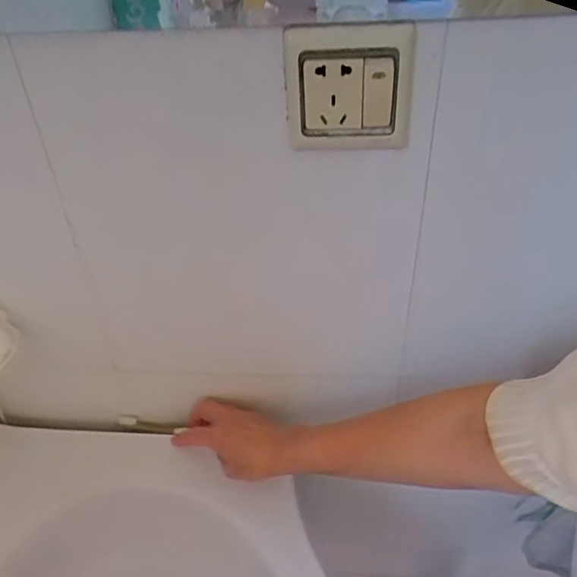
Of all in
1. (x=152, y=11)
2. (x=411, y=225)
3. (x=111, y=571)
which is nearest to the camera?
(x=411, y=225)

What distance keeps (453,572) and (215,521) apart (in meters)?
0.476

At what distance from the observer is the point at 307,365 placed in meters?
0.614

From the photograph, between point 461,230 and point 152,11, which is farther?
point 152,11

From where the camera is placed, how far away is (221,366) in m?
0.623

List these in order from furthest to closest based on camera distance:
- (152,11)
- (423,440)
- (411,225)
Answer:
(152,11), (411,225), (423,440)

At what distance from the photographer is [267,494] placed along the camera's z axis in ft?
1.917

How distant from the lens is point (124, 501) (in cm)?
60.9

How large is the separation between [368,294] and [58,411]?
387 millimetres

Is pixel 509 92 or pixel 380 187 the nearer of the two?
pixel 509 92

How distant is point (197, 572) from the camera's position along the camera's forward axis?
22.93 inches

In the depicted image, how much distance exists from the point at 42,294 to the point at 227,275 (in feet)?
0.588

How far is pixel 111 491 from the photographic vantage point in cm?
61.2

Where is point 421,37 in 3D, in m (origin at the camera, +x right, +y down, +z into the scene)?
(0.084, -0.158, 0.365)

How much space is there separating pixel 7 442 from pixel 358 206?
1.482ft

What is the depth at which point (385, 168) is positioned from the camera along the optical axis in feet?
1.479

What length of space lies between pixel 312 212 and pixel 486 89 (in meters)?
0.171

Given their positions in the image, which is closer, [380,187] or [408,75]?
[408,75]

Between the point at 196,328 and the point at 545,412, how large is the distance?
1.178 feet

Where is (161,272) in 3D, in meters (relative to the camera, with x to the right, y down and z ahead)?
(-0.124, -0.015, 0.566)

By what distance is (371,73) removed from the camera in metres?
0.377

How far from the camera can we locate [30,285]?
1.822 feet

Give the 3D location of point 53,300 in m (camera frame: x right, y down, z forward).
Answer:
(-0.230, 0.011, 0.565)
